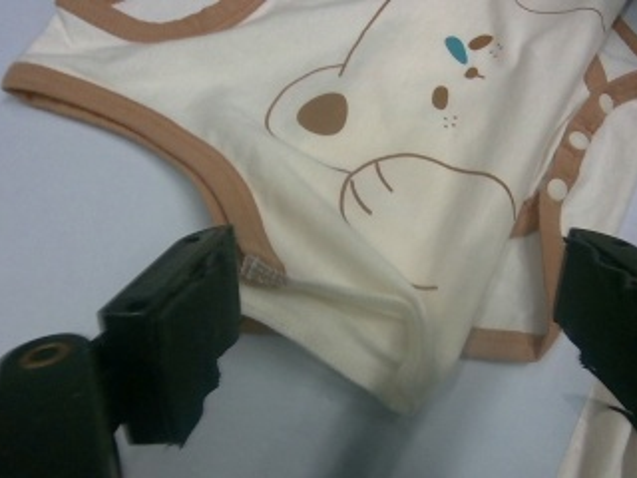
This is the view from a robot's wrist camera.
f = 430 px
Figure out whether the surface at (430, 144) or the surface at (522, 317) is nearer the camera.
A. the surface at (430, 144)
B. the surface at (522, 317)
=> B. the surface at (522, 317)
How far does the camera sit from the surface at (86, 271)?
A. 46 millimeters
B. 24 millimeters
C. 160 millimeters
D. 86 millimeters
=> C. 160 millimeters
Under 380 millimeters from the camera, the surface at (82, 279)?
A. Yes
B. No
=> A. Yes
Which is farther from the spot the photo was taken from, the surface at (138, 42) or the surface at (462, 214)?
A. the surface at (138, 42)
B. the surface at (462, 214)
=> A. the surface at (138, 42)
What depth would a depth sensor at the camera report for the surface at (508, 132)?
A. 99 millimeters
B. 176 millimeters
C. 315 millimeters
=> B. 176 millimeters
Estimate how far the surface at (138, 42) lies from the surface at (430, 144) in the physical scene.
A. 140 millimeters
B. 93 millimeters
C. 62 millimeters
=> A. 140 millimeters
